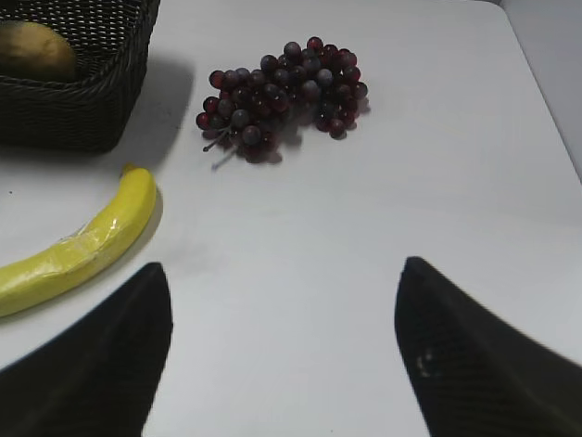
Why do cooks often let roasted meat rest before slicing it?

Resting helps the meat hold on to its juices, so less runs out when it is cut.

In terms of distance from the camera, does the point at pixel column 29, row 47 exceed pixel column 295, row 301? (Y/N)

Y.

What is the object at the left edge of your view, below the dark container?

A yellow banana.

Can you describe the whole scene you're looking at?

I see a white surface with a bunch of dark grapes near the top and a yellow banana on the left. A black basket in the upper left corner holds a rounded, brownish-yellow item. Two dark, blurry gripper fingers reach in from the bottom of the view.

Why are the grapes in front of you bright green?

They aren't green; they're dark reddish-purple.

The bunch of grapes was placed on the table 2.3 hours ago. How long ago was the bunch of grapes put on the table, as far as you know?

2.3 hours ago.

